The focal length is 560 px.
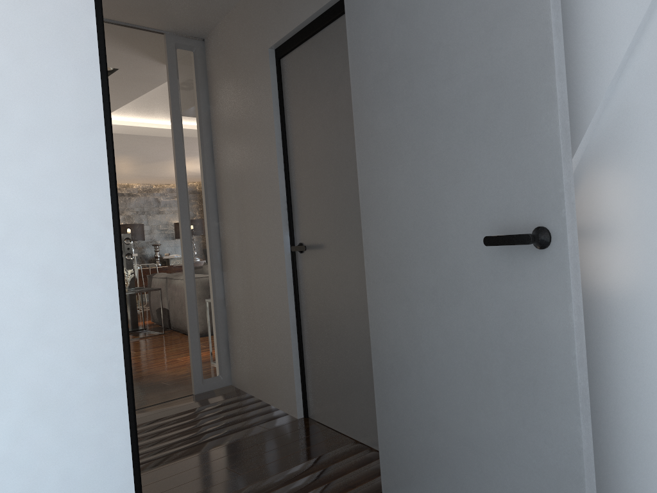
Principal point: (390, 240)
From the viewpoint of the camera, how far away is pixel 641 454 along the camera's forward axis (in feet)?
4.84

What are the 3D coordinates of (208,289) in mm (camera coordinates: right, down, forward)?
(-1295, 344, 4021)

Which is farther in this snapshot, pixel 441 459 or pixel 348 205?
pixel 348 205

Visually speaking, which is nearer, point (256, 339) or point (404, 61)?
point (404, 61)

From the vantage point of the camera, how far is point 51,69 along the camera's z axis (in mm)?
1383

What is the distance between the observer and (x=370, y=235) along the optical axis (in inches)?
83.4

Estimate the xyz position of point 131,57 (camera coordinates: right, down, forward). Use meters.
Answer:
(-1.98, -1.40, 4.32)

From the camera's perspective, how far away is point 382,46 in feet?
6.48

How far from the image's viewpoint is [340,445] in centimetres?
273

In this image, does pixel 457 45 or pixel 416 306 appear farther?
pixel 416 306

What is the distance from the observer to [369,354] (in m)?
2.63

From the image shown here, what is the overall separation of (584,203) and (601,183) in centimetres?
8

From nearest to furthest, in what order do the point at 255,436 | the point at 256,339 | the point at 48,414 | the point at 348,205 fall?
the point at 48,414
the point at 348,205
the point at 255,436
the point at 256,339

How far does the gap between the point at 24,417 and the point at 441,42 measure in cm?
149

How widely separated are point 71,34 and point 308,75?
1.58m

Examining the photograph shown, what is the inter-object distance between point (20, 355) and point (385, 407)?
122 centimetres

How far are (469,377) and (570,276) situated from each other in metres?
0.51

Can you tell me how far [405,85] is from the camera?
189 cm

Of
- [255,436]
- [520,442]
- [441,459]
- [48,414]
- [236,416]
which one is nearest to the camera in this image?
[48,414]

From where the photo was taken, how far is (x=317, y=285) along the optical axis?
9.84 ft

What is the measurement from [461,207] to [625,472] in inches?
33.6

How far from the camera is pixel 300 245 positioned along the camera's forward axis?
122 inches

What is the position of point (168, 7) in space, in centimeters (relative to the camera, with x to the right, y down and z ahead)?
(-137, -144, 348)
